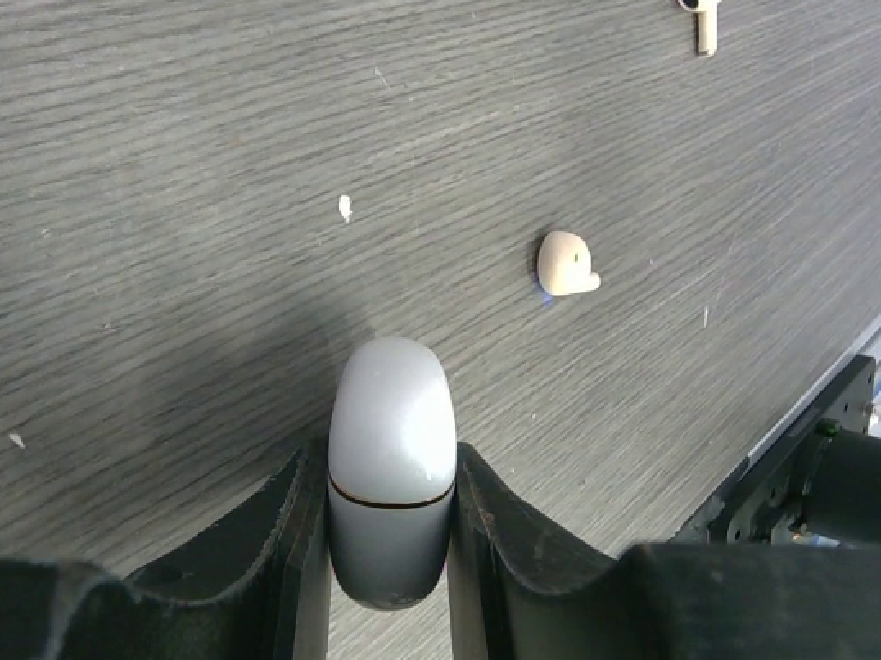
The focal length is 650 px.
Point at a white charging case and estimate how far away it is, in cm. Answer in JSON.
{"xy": [392, 454], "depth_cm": 10.7}
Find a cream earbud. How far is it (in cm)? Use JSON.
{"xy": [565, 262], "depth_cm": 18.1}
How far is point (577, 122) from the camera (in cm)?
18.9
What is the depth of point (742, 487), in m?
0.33
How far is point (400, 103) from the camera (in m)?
0.15
